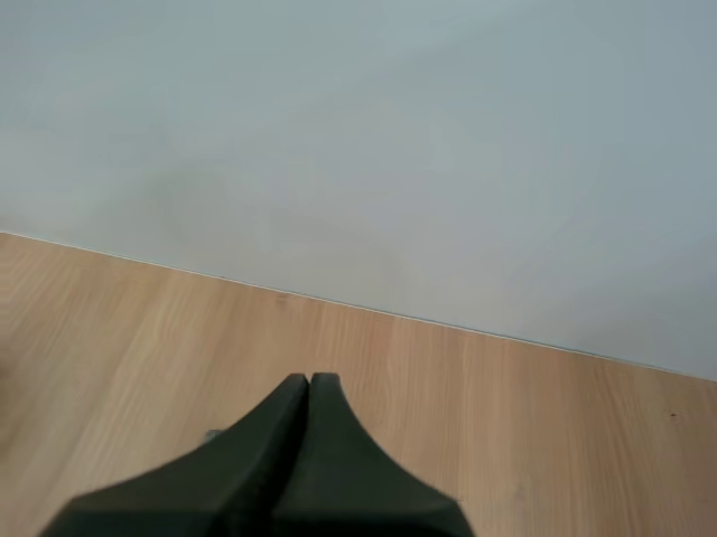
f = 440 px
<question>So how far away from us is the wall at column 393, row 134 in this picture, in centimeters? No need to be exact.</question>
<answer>31 centimeters</answer>
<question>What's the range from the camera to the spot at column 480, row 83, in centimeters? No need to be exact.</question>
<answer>27 centimeters</answer>
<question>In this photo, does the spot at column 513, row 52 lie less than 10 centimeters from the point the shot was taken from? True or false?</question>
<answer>False</answer>
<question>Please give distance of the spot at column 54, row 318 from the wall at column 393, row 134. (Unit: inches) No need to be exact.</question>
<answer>16 inches</answer>
